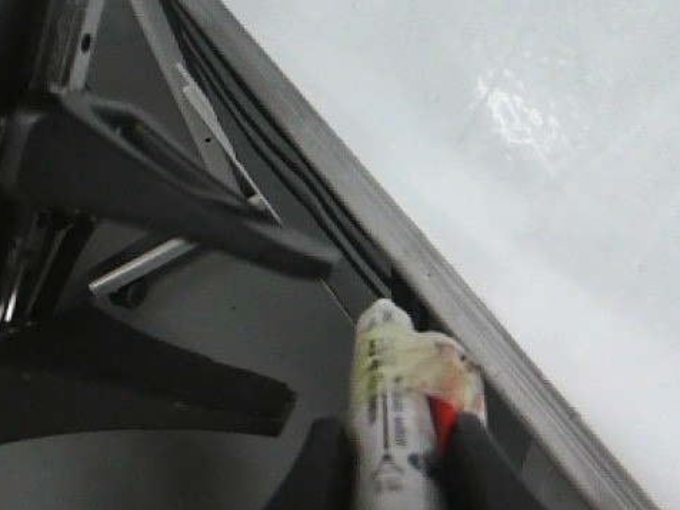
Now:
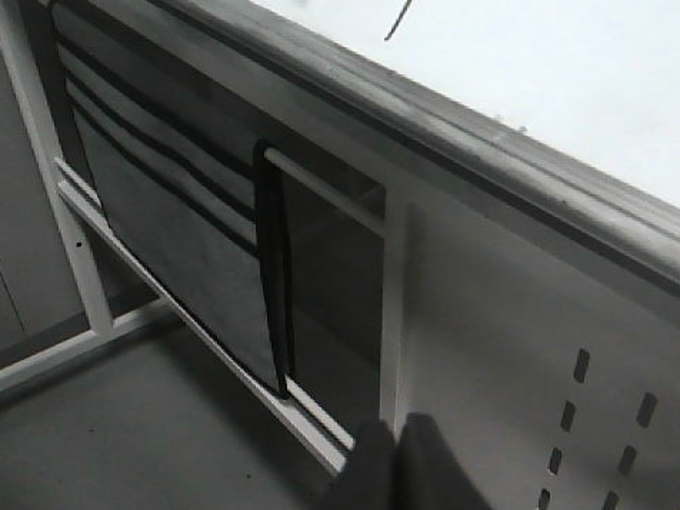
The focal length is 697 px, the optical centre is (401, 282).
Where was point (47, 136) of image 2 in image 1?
[162, 43]
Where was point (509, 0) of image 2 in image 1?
out of view
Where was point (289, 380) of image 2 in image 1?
hidden
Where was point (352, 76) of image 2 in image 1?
[519, 398]
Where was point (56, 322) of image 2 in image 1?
hidden
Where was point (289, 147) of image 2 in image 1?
hidden
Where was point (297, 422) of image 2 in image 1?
hidden
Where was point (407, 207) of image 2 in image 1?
hidden
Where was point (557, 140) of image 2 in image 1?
out of view
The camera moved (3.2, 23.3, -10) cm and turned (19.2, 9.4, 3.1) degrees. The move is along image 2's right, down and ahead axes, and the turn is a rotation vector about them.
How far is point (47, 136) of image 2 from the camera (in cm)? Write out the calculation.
Same point in image 1: (162, 43)
Lens distortion: small
With the camera's turn undone = (162, 43) rotated by (-19.2, -9.4, -3.1) degrees = (35, 294)
Parallax in y = 294 − 136 = 158 px
Pixels from centre = 294 − 282 = 12 px
Depth = (focal length × move down − pixels from centre × move ahead) / parallax = (697 × 23.3 − 12 × (-10)) / 158 = (16240.1 − (-120)) / 158 = 16360.1 / 158 = 103.5 cm
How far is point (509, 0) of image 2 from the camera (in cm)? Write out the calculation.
Same point in image 1: out of view, so can't triangulate
Estimated depth ≈ 31.6 cm
